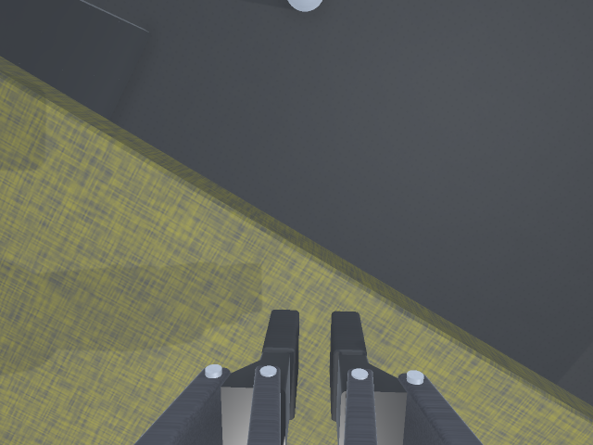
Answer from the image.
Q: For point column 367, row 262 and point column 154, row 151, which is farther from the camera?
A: Point column 367, row 262.
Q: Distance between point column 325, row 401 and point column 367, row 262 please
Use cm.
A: ~93.7 cm.
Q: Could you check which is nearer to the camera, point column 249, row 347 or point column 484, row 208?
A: Point column 249, row 347.
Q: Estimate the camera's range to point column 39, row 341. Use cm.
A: ~24.8 cm.
